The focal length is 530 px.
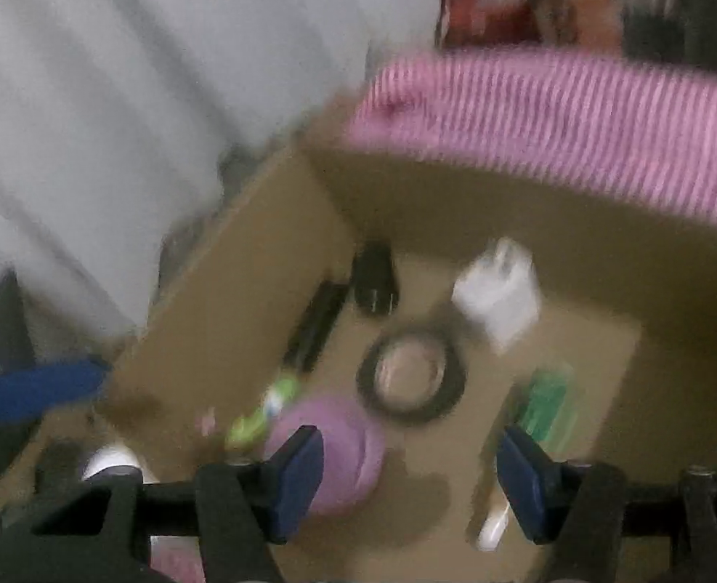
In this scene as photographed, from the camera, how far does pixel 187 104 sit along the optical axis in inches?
48.48

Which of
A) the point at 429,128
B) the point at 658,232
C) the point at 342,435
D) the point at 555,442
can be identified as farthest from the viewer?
the point at 429,128

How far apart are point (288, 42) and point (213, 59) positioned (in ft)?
0.660

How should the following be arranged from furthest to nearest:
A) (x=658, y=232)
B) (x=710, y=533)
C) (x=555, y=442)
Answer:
(x=555, y=442), (x=658, y=232), (x=710, y=533)

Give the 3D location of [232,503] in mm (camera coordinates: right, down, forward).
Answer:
(-20, 33, 80)

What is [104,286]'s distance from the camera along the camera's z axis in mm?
1140

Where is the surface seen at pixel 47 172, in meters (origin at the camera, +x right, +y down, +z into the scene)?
(-0.652, -0.248, 0.984)

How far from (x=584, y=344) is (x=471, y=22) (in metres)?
1.130

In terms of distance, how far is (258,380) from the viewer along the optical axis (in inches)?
14.48

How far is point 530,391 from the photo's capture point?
292 millimetres

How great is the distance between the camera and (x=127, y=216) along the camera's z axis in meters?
1.194

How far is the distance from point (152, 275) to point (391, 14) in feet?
3.073

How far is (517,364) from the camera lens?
31.2cm

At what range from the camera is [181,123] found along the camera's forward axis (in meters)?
1.240

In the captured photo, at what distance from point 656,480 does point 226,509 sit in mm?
247

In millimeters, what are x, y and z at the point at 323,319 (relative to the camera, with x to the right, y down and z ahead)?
(-24, 19, 373)

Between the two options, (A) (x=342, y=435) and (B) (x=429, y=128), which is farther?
(B) (x=429, y=128)

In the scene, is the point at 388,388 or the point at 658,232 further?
the point at 388,388

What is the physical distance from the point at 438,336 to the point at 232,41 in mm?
1114

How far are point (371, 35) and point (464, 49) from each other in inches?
12.95

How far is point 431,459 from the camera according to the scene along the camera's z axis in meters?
0.302

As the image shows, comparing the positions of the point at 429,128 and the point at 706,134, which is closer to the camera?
the point at 706,134

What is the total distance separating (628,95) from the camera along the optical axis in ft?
1.183
